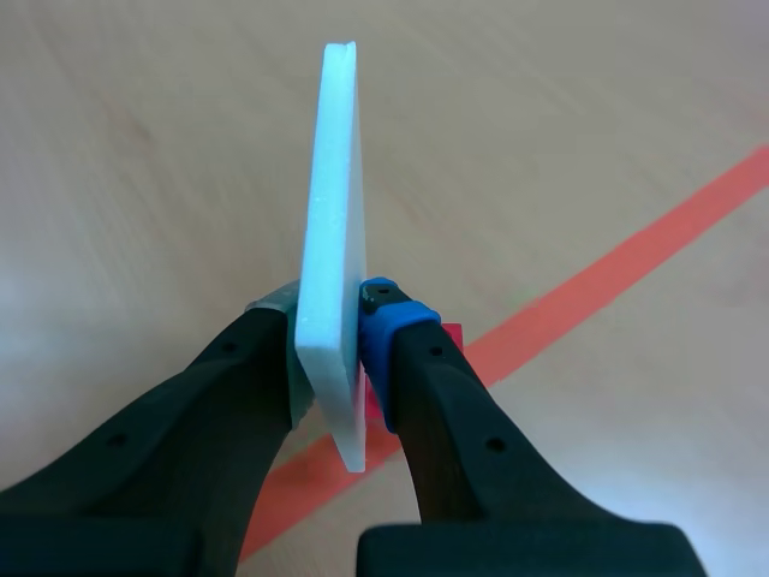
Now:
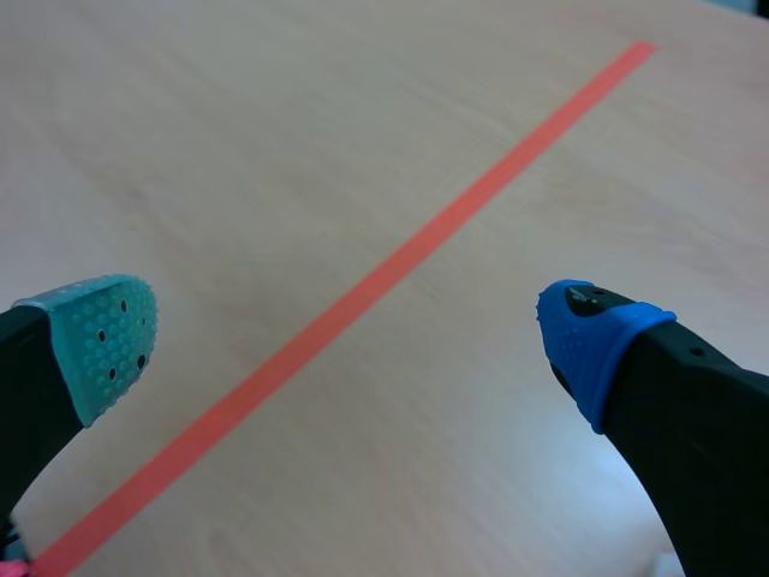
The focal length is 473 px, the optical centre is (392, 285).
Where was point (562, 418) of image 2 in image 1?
out of view
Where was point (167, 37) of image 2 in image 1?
out of view
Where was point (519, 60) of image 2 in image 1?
[683, 89]
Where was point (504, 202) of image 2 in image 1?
[674, 275]
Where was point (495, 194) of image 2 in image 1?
[661, 259]
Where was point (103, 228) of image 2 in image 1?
[81, 176]
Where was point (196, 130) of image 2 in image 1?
[245, 73]
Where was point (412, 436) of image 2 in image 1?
out of view
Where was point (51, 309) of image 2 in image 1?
on the gripper
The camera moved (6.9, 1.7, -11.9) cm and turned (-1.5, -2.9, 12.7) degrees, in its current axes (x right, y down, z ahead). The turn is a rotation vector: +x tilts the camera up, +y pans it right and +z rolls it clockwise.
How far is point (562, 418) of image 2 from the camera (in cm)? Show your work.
Same point in image 1: out of view, so can't triangulate
Depth by eye ≈ 26.9 cm
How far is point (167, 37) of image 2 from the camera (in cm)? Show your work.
Same point in image 1: out of view, so can't triangulate
Depth by eye ≈ 52.0 cm
